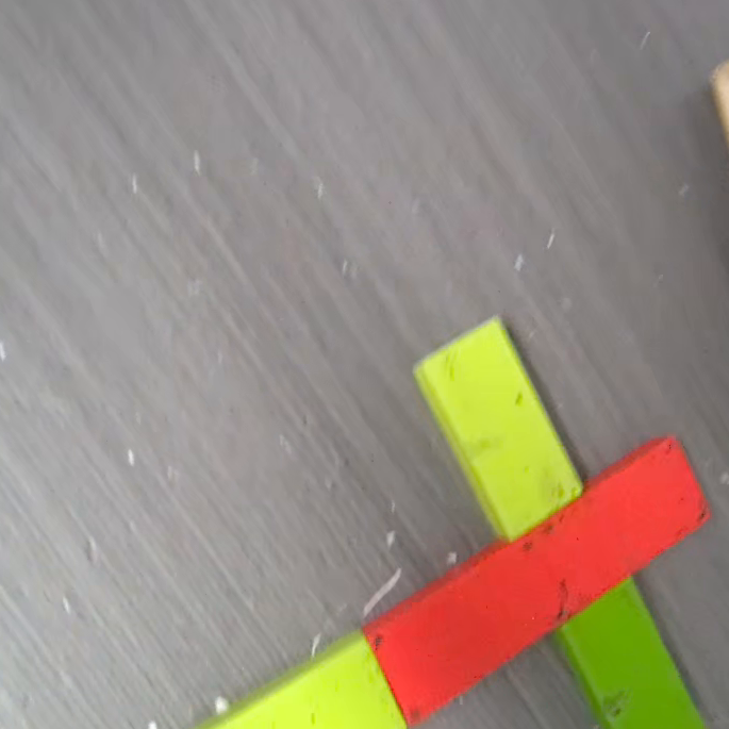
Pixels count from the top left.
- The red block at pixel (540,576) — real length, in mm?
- I'd say 117 mm.
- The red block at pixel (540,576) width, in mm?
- 29 mm
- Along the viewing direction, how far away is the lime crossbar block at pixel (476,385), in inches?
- Maybe 8.8 in.
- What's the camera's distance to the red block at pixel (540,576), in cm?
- I'd estimate 22.4 cm.
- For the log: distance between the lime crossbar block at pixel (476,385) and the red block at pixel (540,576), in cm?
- That's roughly 5.9 cm.
